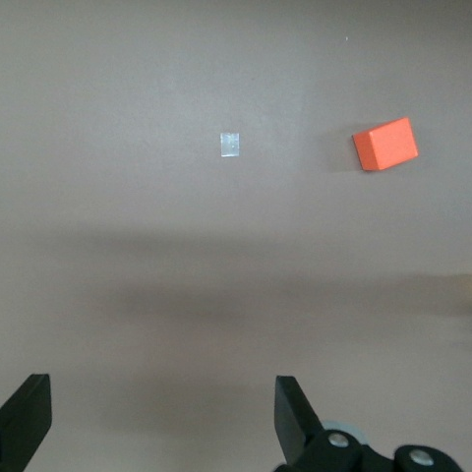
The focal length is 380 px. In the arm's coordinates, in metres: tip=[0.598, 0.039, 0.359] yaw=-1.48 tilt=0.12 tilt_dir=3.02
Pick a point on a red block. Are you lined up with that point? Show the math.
Red block: at (386, 145)
Going straight down, the gripper lands at: (187, 231)
Error right in the image ~ 0.244 m
Error up in the image ~ 0.109 m
Image right, in the arm's axes = (cos(yaw), sin(yaw)) = (cos(-1.48), sin(-1.48)) = (0.091, -0.996)
Image up, in the arm's axes = (-sin(yaw), cos(yaw)) = (0.996, 0.091)
Move = error right * image right + error up * image up = 0.244 * (0.091, -0.996) + 0.109 * (0.996, 0.091) = (0.131, -0.233) m
Goal = tip + move = (0.598, 0.039) + (0.131, -0.233) = (0.729, -0.194) m
Length of the move = sqrt(0.131**2 + (-0.233)**2) = 0.267 m
Lined up (within 0.02 m)? 0.267 >= 0.02, so no
